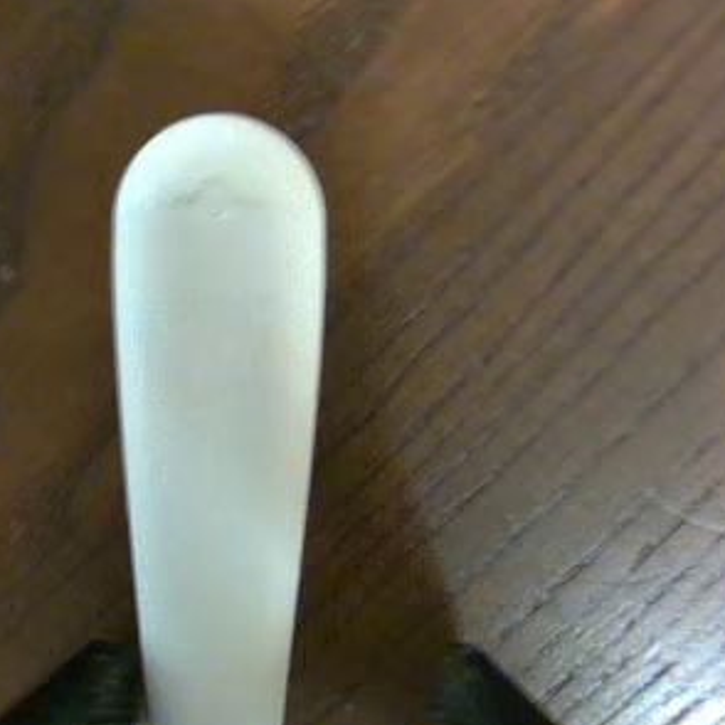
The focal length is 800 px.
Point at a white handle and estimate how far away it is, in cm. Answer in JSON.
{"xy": [218, 255], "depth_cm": 7.6}
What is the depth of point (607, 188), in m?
0.084
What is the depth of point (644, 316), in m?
0.086
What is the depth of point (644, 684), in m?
0.094
